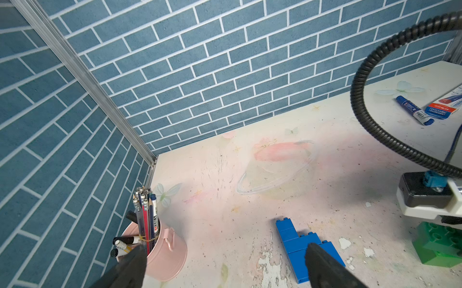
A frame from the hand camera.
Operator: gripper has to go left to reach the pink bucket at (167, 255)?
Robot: Yep
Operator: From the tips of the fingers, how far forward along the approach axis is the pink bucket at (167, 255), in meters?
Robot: Along where the gripper points, the separation between its tips and the pink bucket at (167, 255) is 0.138 m.
